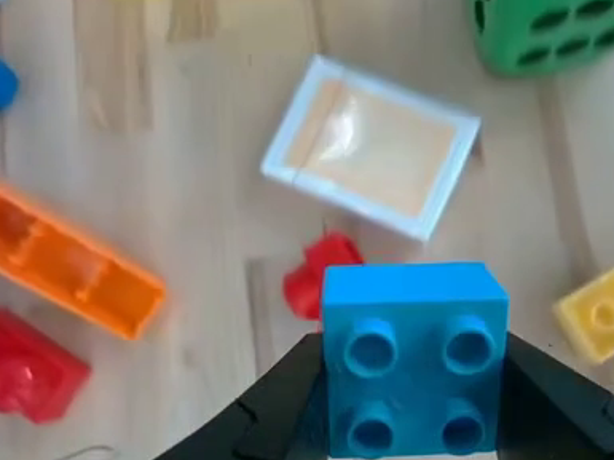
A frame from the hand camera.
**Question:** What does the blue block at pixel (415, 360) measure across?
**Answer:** 3.1cm

